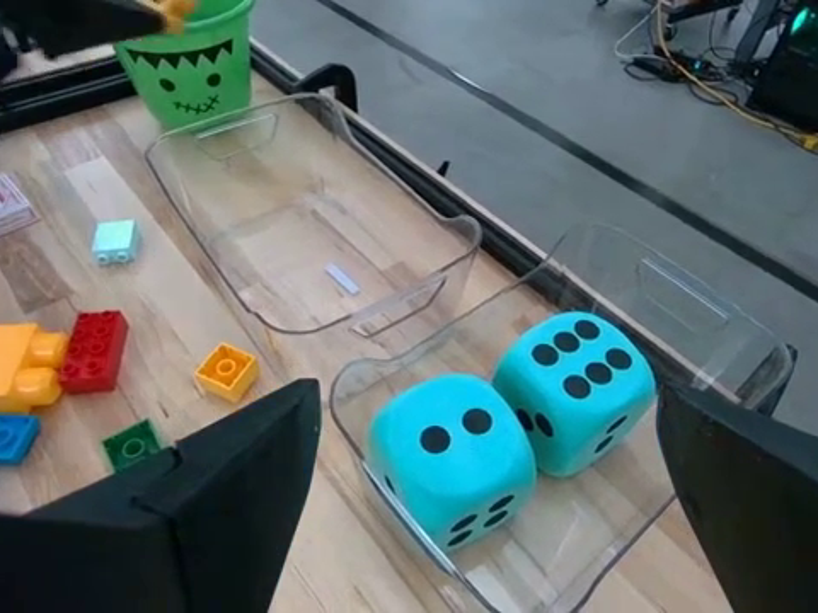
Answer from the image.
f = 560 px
The yellow block at (5, 377) lies ahead of the gripper tips, along the gripper axis, by 24 cm.
The left/right gap between the gripper fingers and the yellow block at (5, 377) measures 31 cm left.
In the wrist view, the vertical jog that puts the tool tip in line with the die at (449, 448) is 13 cm down.
